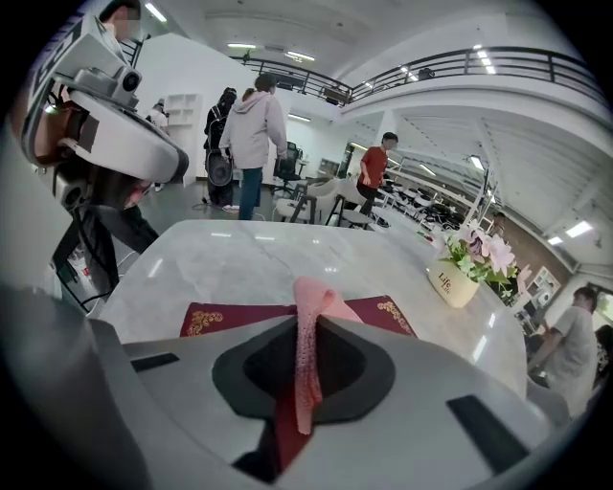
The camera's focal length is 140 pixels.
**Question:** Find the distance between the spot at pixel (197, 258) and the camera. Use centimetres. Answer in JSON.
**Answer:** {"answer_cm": 19.5}

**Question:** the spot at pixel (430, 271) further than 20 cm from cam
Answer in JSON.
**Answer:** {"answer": true}

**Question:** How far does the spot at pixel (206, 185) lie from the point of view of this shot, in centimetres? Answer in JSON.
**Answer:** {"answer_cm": 255.8}

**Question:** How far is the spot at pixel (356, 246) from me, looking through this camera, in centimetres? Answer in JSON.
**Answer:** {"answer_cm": 36.0}

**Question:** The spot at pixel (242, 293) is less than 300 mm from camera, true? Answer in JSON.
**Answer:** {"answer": true}

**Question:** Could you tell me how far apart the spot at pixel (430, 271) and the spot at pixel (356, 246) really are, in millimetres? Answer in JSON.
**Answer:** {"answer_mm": 216}

